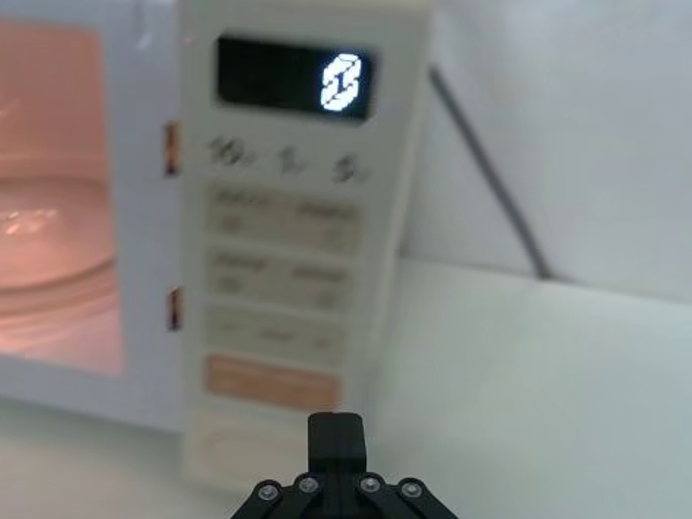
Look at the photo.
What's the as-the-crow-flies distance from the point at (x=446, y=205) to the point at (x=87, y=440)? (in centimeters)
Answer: 19.7 centimetres
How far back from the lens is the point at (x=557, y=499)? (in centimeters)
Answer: 21.0 centimetres
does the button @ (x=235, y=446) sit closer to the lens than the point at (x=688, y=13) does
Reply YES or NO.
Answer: YES
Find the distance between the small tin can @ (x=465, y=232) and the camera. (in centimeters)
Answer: No small tin can visible
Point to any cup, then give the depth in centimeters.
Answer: Not in frame
